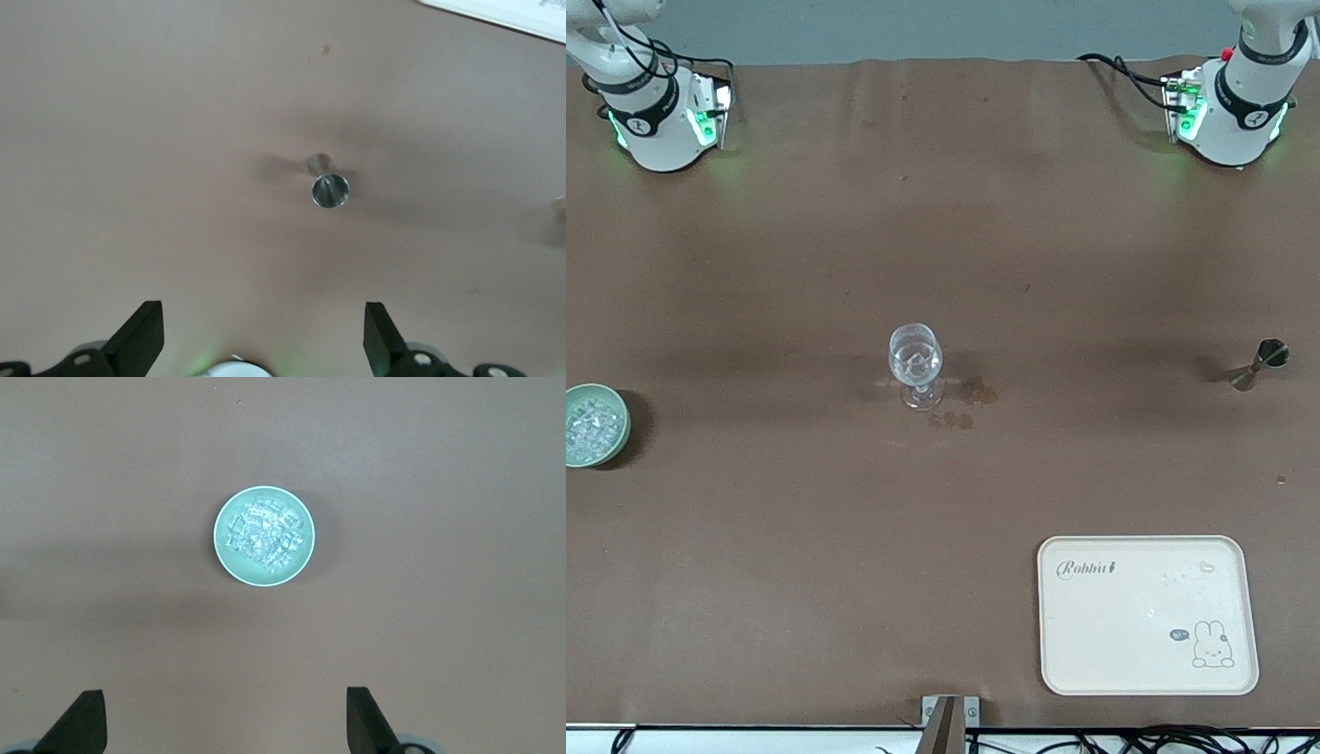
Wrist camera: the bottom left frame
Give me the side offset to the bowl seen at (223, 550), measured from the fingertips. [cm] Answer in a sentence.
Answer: The side-to-side move that centers the gripper on the bowl seen at (223, 550) is 2.6 centimeters to the left.
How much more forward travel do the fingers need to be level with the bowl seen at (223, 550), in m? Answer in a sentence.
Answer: The forward distance from the fingertips along the gripper's axis to the bowl seen at (223, 550) is 0.408 meters.
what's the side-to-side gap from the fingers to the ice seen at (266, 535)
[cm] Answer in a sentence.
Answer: The left/right gap between the gripper fingers and the ice seen at (266, 535) measures 3.3 centimeters to the right.
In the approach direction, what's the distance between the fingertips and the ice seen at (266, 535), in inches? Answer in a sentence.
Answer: Moving straight along its axis, the tool tip reaches the level of the ice seen at (266, 535) after 16.2 inches.
